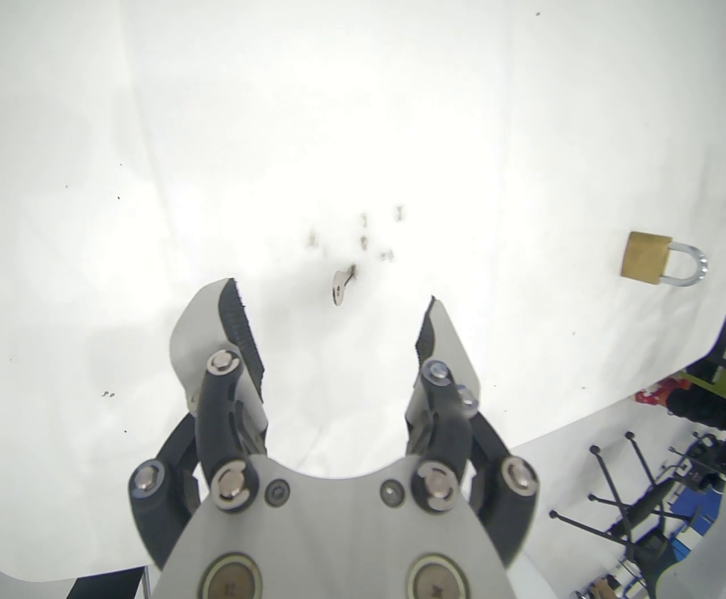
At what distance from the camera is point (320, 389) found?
0.195 m

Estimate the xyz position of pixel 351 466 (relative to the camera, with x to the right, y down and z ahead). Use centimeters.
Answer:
(0.8, 14.4, 23.5)

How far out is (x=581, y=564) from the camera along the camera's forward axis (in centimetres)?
252.1

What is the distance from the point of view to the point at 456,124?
0.159 metres

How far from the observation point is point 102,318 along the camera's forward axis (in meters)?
0.137

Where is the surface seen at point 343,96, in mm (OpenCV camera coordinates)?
(0, -107, 137)

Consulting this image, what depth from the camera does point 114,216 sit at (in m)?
0.124

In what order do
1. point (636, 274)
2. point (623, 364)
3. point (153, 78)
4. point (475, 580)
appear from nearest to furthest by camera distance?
point (475, 580), point (153, 78), point (636, 274), point (623, 364)

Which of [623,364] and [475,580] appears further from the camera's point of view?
[623,364]

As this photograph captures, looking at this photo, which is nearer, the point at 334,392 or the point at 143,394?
the point at 143,394

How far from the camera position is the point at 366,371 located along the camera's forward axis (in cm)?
20.2

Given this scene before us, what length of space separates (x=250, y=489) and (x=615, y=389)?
47.3cm

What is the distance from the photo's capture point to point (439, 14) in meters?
0.136

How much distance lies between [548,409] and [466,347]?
0.568 ft

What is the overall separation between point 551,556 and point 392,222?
3.565m

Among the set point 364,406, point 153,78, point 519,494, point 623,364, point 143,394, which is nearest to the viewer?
point 519,494

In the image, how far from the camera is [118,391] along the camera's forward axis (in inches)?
6.00

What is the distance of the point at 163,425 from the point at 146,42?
8.01 inches

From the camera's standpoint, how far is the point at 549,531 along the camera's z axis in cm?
196.9

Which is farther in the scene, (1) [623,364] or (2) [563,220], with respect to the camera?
(1) [623,364]

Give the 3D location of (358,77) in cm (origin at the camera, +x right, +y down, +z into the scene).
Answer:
(0.8, -11.6, 13.6)

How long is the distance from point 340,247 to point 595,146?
21.9 cm

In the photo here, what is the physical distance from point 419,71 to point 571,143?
0.443 feet
